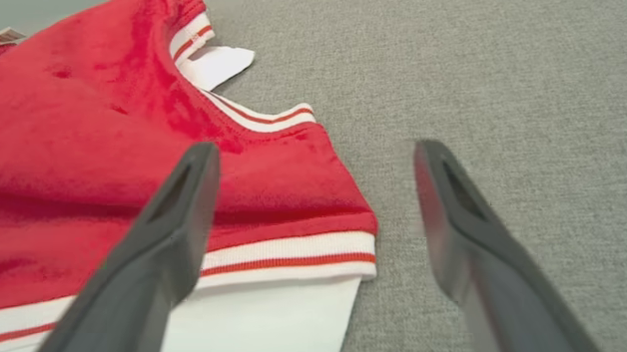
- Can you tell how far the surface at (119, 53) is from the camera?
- 275mm
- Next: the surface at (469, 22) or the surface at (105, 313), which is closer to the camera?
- The surface at (105, 313)
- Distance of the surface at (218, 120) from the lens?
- 243mm
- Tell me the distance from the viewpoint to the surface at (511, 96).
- 233mm
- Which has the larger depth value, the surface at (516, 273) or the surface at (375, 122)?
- The surface at (375, 122)
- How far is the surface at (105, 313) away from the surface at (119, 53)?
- 239mm
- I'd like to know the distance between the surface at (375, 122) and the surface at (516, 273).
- 164mm
